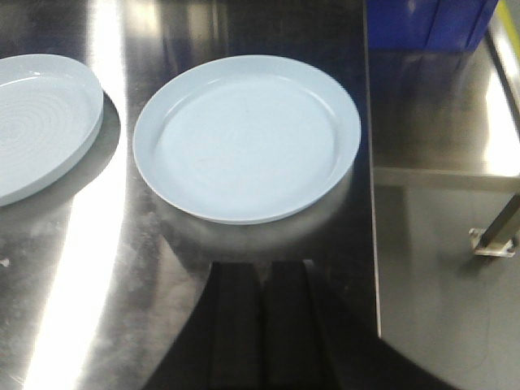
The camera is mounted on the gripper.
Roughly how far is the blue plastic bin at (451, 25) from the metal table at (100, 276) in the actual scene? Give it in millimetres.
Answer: about 1008 mm
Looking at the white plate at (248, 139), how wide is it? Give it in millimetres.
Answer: about 180 mm
